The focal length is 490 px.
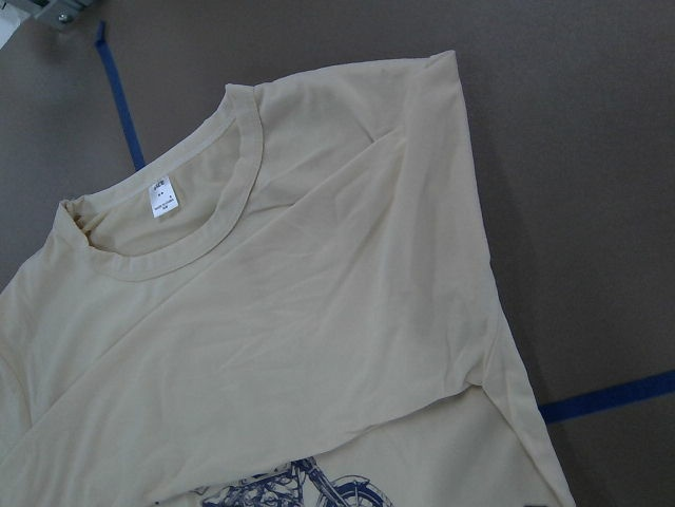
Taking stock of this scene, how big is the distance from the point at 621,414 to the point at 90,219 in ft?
1.232

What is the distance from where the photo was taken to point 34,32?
0.403m

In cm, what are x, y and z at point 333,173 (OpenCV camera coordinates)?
(-0.3, -4.8, 29.8)

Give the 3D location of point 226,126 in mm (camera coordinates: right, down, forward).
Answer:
(-76, -85, 329)

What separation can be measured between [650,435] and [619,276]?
3.02 inches

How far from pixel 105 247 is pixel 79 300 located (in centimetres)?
4.9

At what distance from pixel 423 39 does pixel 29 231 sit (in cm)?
35.1

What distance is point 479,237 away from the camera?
10.16 inches

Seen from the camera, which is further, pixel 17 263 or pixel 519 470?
pixel 17 263

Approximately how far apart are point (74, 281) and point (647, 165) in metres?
0.392

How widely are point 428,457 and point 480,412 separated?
0.040m

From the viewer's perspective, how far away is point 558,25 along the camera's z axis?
0.250 metres

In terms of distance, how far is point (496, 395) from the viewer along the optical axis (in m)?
0.256

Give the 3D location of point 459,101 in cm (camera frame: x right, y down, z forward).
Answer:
(6.6, -8.2, 26.7)

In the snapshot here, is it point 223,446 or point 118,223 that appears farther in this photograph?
point 118,223

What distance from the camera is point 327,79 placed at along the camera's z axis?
29.9 centimetres

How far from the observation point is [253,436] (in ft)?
1.029

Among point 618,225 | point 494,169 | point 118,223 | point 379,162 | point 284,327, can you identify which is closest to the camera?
point 618,225

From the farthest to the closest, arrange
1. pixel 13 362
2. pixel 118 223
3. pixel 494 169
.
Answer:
pixel 13 362 → pixel 118 223 → pixel 494 169

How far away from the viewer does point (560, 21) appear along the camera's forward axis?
0.818ft

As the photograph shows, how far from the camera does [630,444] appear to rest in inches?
9.23

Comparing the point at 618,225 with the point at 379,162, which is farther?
the point at 379,162

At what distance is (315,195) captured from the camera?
11.89 inches
